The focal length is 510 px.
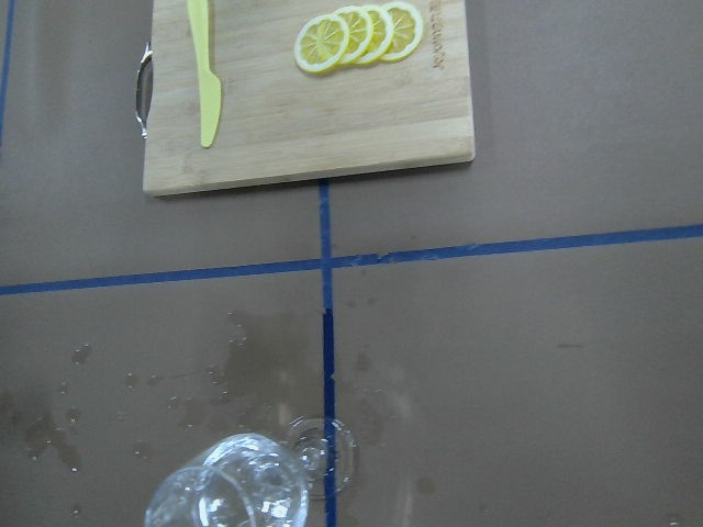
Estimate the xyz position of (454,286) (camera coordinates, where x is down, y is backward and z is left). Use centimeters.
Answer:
(2.1, -44.5, -8.9)

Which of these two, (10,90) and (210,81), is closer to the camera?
(210,81)

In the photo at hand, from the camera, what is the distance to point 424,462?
42.6 centimetres

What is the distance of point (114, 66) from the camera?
0.576 meters

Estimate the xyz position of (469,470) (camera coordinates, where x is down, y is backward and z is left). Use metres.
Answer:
(0.172, -0.417, -0.096)

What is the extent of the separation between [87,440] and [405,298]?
13.65 inches

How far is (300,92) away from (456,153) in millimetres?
165

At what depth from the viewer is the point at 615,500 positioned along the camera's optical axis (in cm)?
39.0

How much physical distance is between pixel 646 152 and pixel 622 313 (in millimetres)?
138

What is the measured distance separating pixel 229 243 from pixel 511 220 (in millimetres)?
268

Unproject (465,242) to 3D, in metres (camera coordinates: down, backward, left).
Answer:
(-0.018, -0.450, -0.099)

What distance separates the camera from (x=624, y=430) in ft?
1.299

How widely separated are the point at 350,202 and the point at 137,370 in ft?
0.881

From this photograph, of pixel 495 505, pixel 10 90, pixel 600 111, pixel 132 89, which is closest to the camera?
pixel 495 505

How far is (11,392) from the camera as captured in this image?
1.752 feet

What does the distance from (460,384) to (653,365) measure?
0.492 ft

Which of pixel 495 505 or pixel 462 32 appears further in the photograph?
pixel 462 32

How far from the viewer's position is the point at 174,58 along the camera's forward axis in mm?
537

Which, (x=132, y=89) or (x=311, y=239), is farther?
(x=132, y=89)

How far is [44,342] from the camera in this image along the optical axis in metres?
0.535

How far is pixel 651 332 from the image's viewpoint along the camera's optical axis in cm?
40.3

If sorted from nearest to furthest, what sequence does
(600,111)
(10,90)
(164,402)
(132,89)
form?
(600,111), (164,402), (132,89), (10,90)

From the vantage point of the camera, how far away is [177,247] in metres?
0.516
